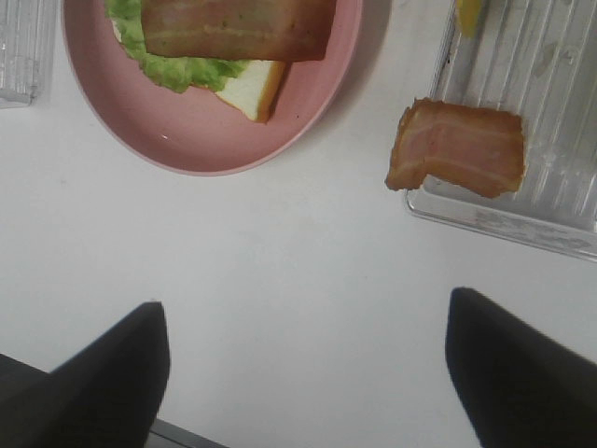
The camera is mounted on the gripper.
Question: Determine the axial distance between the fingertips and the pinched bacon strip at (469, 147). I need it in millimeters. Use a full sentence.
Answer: The approach-axis offset between the TCP and the pinched bacon strip at (469, 147) is 160mm.

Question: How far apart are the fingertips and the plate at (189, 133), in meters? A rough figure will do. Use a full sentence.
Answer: The Euclidean distance from the gripper fingertips to the plate at (189, 133) is 0.24m.

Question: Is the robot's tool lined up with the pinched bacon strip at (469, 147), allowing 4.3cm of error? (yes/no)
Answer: No

